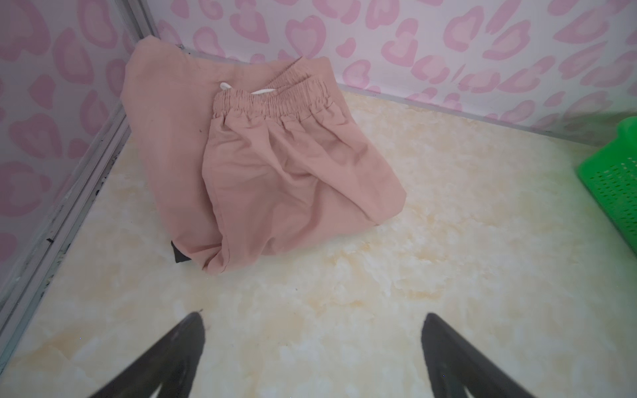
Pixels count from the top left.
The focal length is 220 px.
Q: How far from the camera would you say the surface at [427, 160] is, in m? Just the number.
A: 0.410
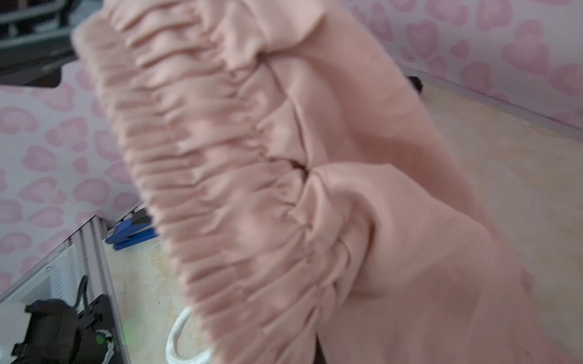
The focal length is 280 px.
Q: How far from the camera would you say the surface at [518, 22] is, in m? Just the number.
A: 0.407
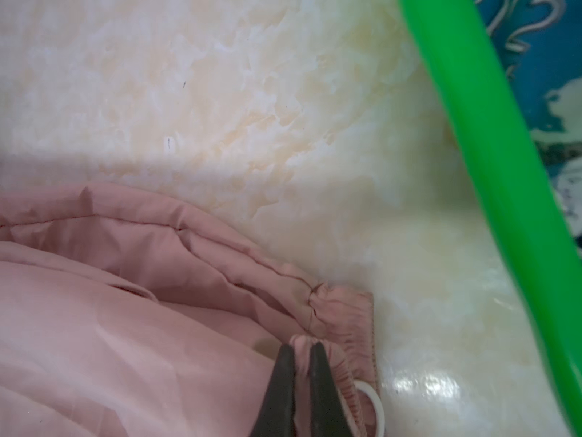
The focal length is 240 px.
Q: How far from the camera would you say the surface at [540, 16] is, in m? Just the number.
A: 0.085
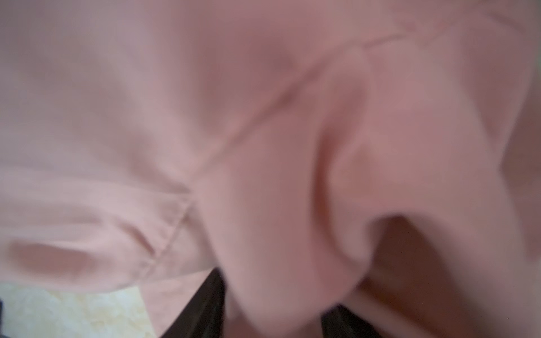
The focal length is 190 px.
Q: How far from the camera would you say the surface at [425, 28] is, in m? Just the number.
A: 0.081
